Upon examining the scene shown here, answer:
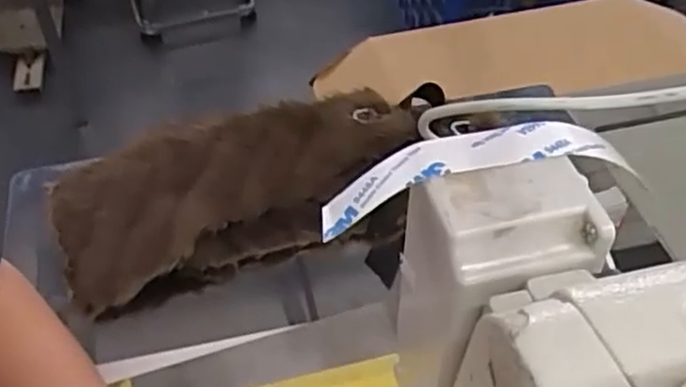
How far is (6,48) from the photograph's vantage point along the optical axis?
1.98m

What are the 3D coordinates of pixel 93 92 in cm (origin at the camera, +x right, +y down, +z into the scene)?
(-72.0, -29.0, 201.1)

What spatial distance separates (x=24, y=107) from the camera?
196.8 centimetres

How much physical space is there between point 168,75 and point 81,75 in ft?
0.80

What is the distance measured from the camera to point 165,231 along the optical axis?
18.12 inches

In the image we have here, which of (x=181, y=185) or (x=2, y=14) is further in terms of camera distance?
(x=2, y=14)

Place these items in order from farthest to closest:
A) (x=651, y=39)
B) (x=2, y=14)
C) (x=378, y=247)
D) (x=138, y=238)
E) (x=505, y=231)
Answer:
1. (x=2, y=14)
2. (x=651, y=39)
3. (x=378, y=247)
4. (x=138, y=238)
5. (x=505, y=231)

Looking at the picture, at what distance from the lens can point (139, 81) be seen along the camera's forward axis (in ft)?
6.70

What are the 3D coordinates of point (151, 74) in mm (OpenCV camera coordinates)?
(-570, -354, 2071)

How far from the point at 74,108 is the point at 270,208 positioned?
168.8 centimetres

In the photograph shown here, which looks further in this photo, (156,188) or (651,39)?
(651,39)

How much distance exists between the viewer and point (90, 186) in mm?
490

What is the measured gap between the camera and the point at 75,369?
0.39m

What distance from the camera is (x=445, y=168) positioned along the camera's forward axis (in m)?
0.20

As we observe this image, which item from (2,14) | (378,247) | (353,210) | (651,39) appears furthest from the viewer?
(2,14)

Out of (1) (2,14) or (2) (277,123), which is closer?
(2) (277,123)

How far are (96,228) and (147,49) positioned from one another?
1.75 metres

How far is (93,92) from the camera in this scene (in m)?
2.01

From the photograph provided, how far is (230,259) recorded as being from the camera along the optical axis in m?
0.48

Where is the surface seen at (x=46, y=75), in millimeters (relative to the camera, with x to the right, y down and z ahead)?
(-846, -335, 1987)

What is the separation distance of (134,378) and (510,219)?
31.3cm

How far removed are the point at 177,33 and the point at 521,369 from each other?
2.12m

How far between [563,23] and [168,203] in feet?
1.52
